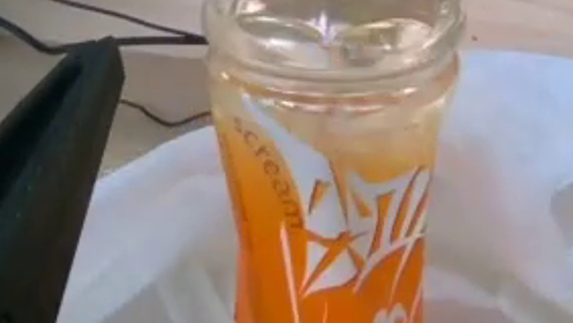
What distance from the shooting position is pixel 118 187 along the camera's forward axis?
0.232 m

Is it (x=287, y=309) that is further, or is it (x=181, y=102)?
(x=181, y=102)

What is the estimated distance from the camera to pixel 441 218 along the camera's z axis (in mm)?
225

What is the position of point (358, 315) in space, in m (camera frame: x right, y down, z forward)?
(0.017, 0.035, 0.159)

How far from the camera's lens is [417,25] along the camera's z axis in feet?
0.407

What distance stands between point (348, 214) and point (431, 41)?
40 mm

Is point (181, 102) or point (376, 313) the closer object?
point (376, 313)

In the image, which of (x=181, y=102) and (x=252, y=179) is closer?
(x=252, y=179)

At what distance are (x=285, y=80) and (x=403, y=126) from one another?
2.6 centimetres

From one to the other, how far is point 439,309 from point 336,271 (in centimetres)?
12.3

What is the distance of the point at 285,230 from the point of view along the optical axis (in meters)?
0.145

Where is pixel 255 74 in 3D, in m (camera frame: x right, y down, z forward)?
(-0.006, -0.017, 0.130)

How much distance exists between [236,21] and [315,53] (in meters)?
0.018

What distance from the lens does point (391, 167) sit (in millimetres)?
138

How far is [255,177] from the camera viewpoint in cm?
14.3

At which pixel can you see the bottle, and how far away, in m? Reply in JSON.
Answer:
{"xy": [338, 124], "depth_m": 0.129}

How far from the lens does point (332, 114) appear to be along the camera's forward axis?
0.128 m

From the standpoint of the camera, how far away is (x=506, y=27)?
0.417m
